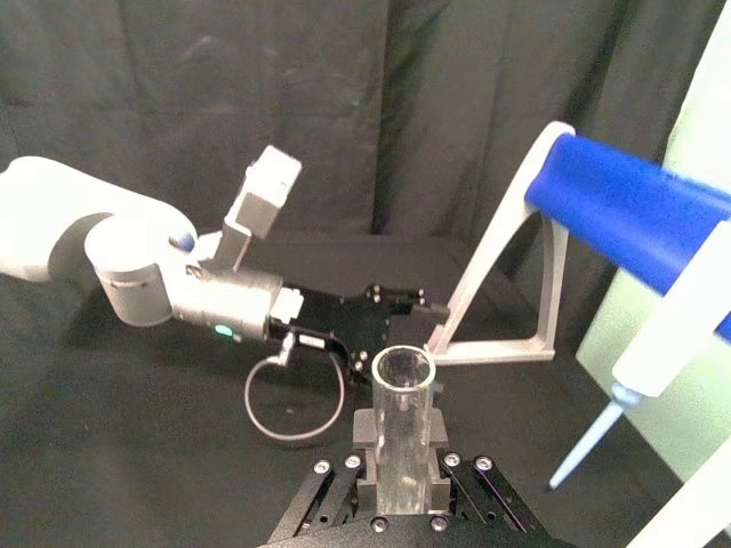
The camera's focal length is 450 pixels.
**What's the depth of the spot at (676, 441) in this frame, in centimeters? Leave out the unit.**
76.0

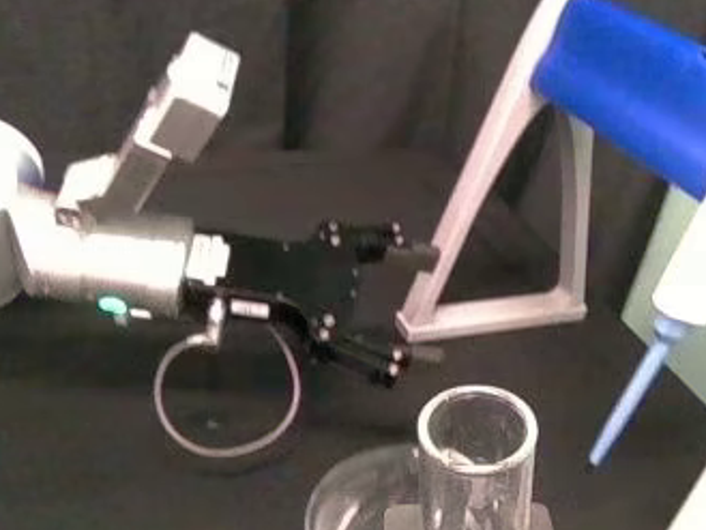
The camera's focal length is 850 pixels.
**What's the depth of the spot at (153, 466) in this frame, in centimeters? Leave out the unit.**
50.8

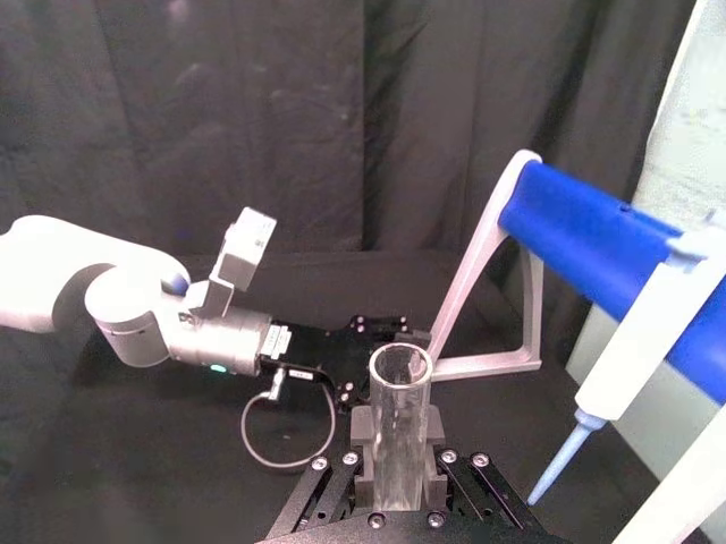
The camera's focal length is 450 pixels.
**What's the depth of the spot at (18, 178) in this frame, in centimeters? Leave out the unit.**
73.4

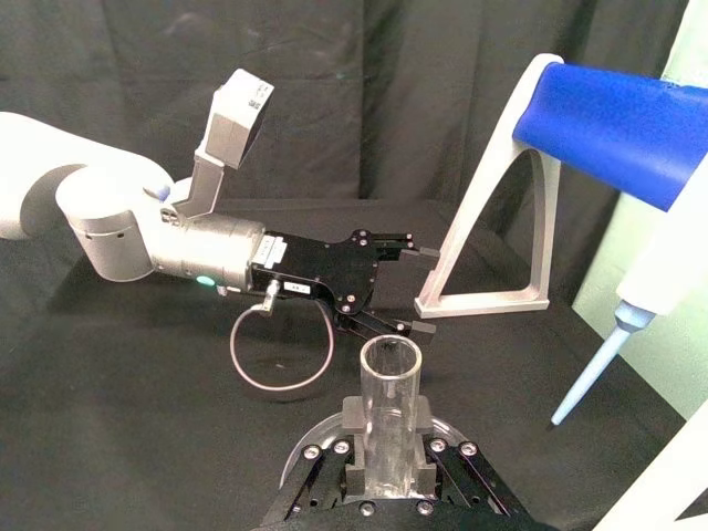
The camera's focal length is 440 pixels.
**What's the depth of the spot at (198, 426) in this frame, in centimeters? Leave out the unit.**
34.6

